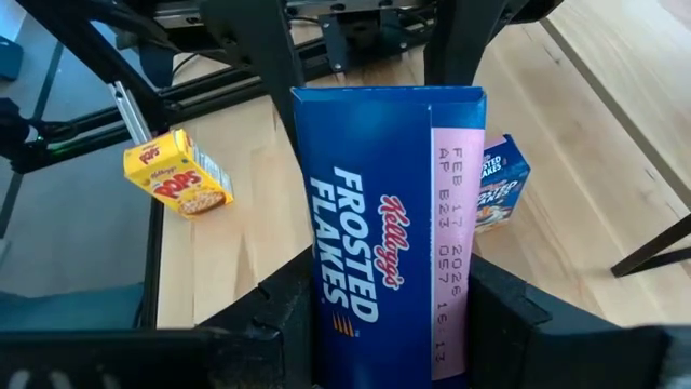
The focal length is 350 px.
What's the range from the camera to the spot at (536,262)?
38.0 cm

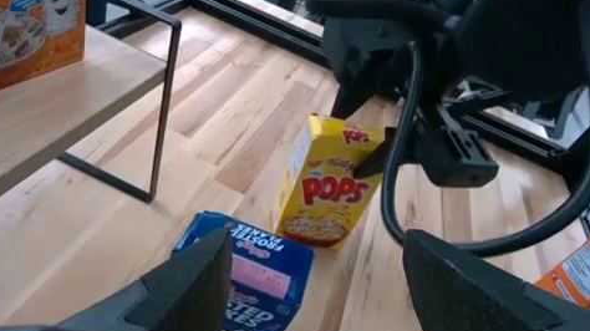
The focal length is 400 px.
What's the range from the camera to the spot at (166,256)?
34.0 cm

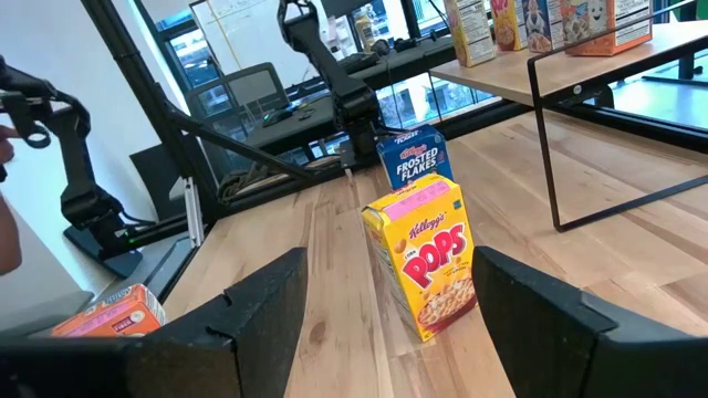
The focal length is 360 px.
What's the range from the camera to the spot at (230,364)?
5.8 cm

